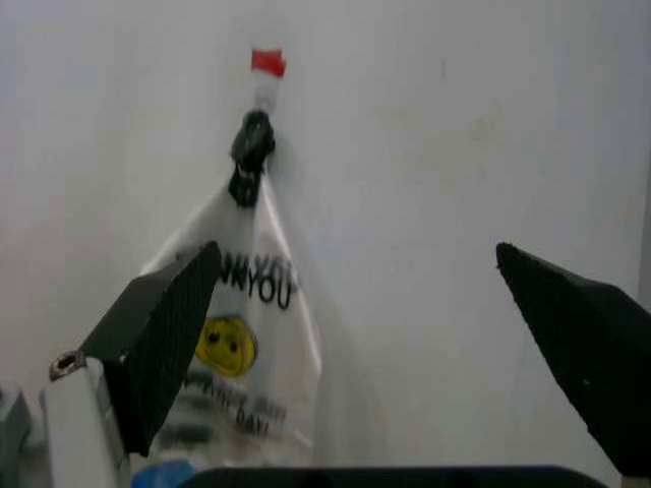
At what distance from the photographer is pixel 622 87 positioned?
15.78 inches

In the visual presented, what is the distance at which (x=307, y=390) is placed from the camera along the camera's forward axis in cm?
40.9

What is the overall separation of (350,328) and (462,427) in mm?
171

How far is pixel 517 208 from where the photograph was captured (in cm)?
42.1

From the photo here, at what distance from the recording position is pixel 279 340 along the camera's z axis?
0.438 m

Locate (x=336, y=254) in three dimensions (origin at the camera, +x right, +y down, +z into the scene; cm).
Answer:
(2.0, 0.7, 47.1)

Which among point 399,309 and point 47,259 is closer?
point 399,309

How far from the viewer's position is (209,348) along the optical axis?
1.631ft

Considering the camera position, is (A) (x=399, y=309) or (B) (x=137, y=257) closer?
(A) (x=399, y=309)

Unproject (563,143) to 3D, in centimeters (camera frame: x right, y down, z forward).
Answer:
(30.5, -9.9, 41.2)

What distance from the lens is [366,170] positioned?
467 millimetres

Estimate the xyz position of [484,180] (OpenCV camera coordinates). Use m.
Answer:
(0.214, -0.066, 0.431)

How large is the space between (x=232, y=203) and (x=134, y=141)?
0.217 metres

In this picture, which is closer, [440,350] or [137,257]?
[440,350]

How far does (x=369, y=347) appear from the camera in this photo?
1.490ft

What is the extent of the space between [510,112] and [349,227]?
9.41 inches

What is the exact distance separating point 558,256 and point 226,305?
1.491 ft

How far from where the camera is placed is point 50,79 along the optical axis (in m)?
0.610

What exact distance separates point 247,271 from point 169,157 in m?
0.212

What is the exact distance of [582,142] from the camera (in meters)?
0.408

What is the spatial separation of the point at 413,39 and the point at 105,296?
0.582 metres
